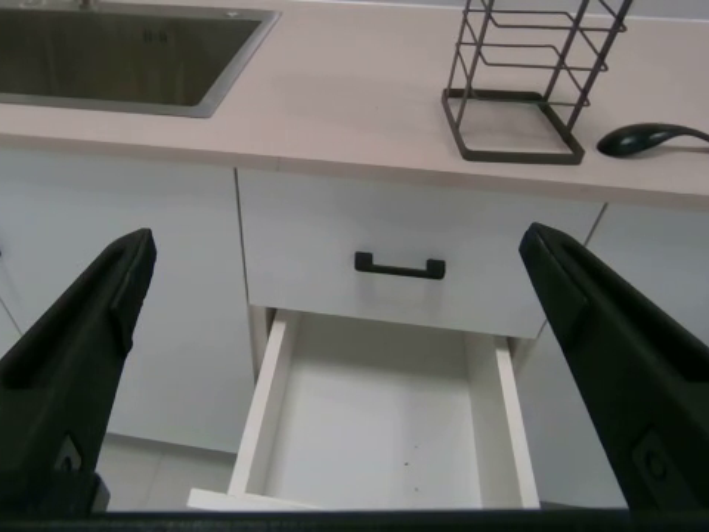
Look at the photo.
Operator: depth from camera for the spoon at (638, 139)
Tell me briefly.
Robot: 51.6 cm.
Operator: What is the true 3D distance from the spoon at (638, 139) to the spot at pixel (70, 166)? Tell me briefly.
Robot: Estimated: 60.3 cm.
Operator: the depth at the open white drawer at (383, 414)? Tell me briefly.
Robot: Close to 73.7 cm.
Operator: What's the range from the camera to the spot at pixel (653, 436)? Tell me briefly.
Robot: About 8.6 cm.
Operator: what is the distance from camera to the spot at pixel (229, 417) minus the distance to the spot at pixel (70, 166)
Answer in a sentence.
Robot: The spot at pixel (229, 417) is 30.2 cm farther back.
